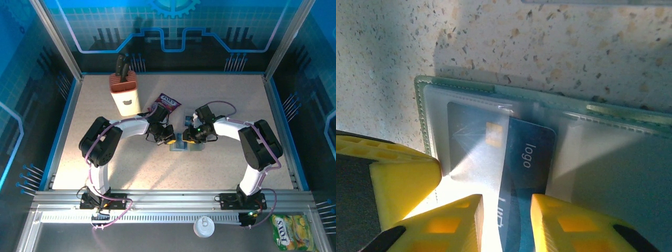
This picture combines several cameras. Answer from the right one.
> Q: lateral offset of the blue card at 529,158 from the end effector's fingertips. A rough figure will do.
9 mm right
